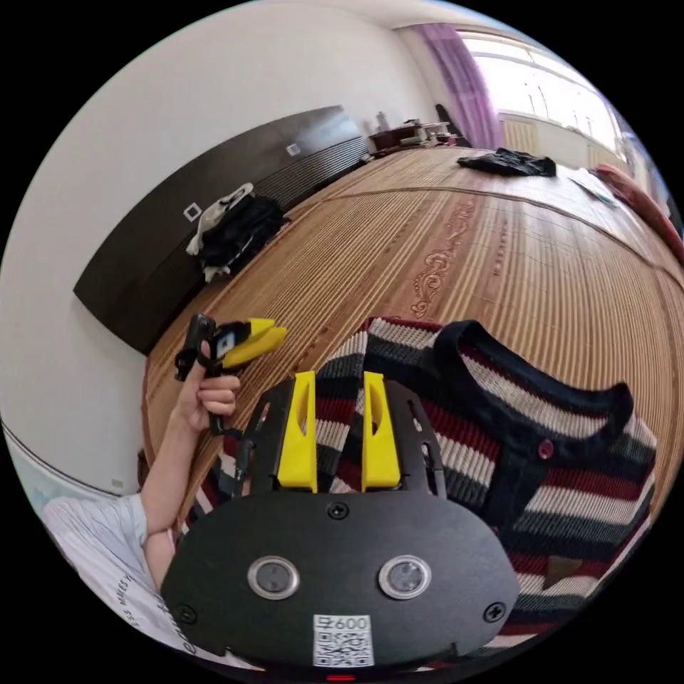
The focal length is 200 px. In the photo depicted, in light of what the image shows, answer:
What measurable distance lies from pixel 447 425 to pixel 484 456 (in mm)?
44

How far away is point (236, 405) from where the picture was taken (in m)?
0.28

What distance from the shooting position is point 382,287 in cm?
28.3

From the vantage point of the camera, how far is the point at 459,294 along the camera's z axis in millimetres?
226

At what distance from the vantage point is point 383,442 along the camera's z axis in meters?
0.07

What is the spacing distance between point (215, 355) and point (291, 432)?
0.21 m

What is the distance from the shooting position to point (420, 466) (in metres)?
0.06

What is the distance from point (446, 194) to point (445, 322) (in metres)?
0.41

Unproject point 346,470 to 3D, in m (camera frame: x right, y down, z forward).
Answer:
(0.004, 0.107, 0.163)

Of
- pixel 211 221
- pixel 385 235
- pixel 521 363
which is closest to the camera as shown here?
pixel 521 363

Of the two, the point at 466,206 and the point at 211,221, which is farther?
the point at 211,221

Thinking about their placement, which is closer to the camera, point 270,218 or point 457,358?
point 457,358

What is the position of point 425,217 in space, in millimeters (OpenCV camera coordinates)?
(172, -274, 340)

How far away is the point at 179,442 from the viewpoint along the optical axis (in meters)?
0.22

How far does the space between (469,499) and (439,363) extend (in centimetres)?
12.7

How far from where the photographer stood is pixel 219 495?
19.9 cm

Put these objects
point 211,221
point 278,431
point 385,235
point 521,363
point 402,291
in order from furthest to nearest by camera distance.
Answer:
point 211,221 → point 385,235 → point 402,291 → point 521,363 → point 278,431

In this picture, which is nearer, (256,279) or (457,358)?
(457,358)

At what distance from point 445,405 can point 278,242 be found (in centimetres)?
64.6

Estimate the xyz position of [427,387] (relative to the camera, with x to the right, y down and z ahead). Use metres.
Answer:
(0.081, 0.035, 0.181)

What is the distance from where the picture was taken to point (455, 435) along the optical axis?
150 mm

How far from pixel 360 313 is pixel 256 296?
10.97 inches

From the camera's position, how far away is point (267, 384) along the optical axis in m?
0.27
